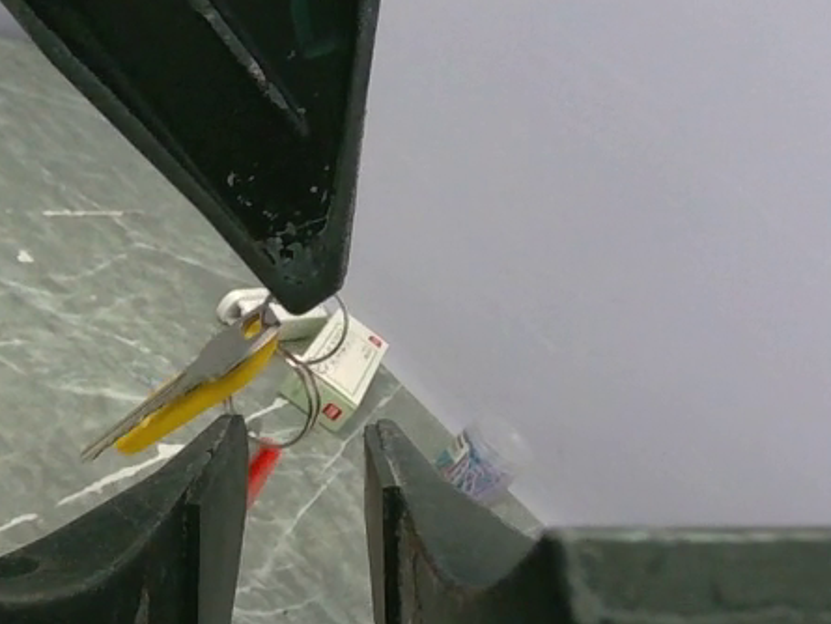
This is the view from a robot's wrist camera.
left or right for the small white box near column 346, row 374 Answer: The answer is right.
